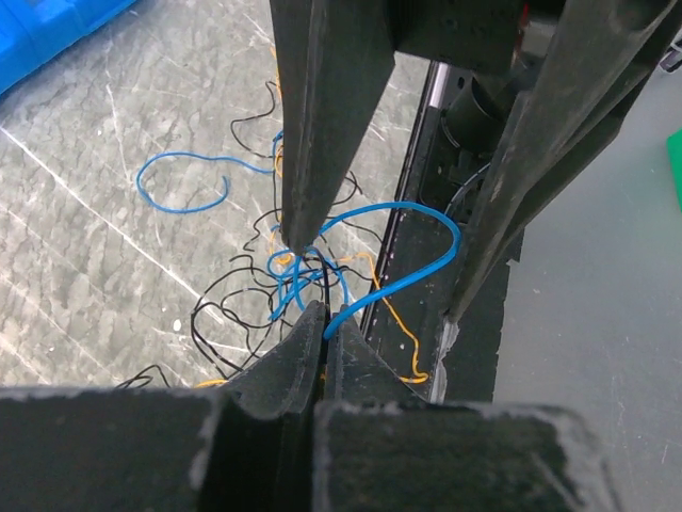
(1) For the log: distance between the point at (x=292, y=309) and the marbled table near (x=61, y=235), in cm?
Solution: Roughly 18.0 centimetres
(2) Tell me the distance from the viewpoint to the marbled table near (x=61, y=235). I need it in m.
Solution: Roughly 0.342 metres
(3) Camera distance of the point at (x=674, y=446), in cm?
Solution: Roughly 41.0 centimetres
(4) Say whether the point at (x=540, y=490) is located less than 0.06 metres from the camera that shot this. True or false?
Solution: True
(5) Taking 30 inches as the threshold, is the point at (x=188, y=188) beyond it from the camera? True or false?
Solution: False
